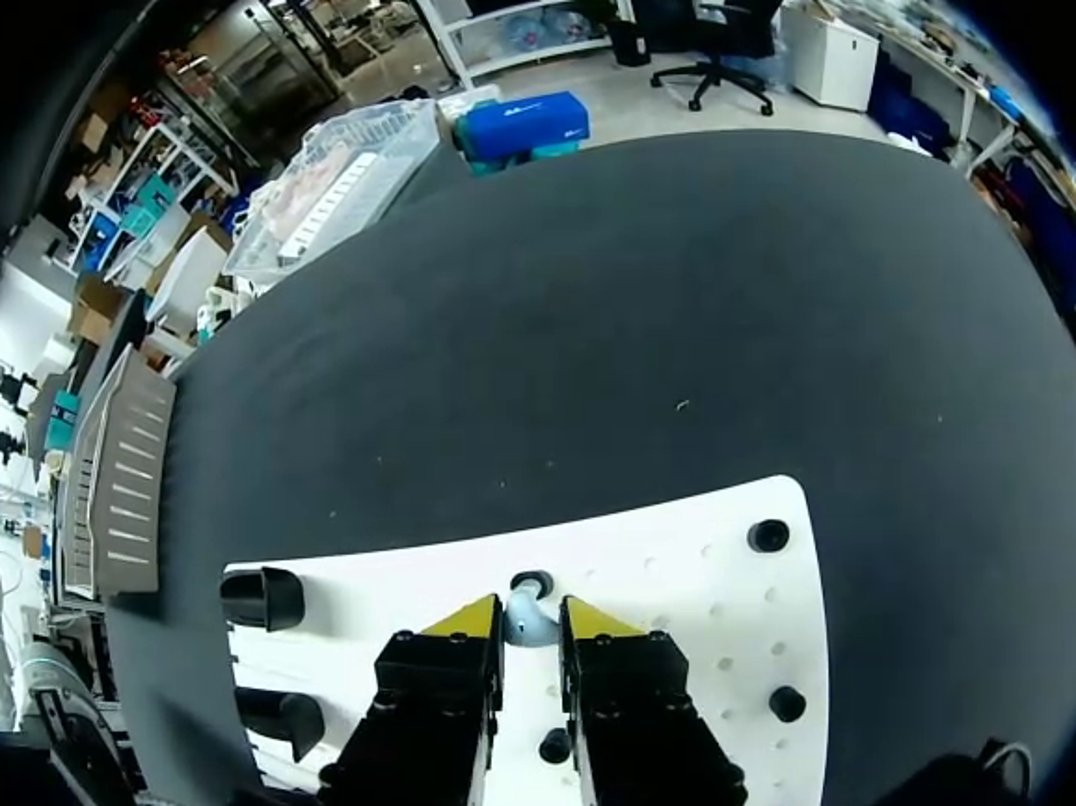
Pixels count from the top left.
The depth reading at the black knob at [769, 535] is 109 millimetres.
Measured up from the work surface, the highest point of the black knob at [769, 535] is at 16 millimetres.
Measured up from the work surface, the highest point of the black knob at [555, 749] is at 19 millimetres.
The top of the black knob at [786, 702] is 19 millimetres above the work surface.
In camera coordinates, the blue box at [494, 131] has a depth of 796 millimetres.
